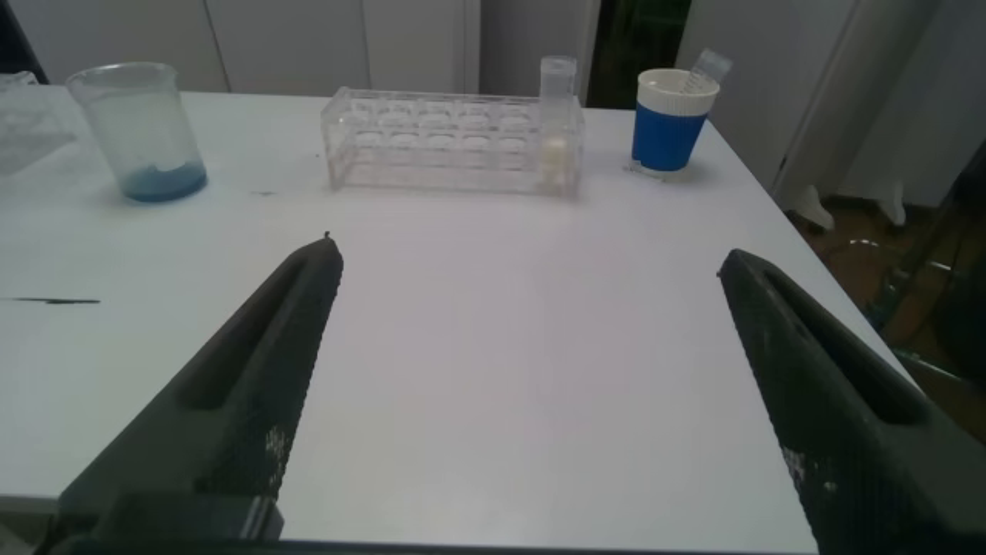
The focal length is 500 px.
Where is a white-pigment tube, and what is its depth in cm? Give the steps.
Pixel: (556, 128)
Endpoints: (553, 184), (559, 56)
Size in the image = sqrt((559 - 553)^2 + (184 - 56)^2) = 128 px
Physical size: about 11.1 cm
Distance from the camera = focal length * physical size / size in the image = 500 * 11.1 / 128 = 43.4 cm
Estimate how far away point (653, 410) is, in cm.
29.6
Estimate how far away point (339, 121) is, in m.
0.450
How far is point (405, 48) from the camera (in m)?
1.183
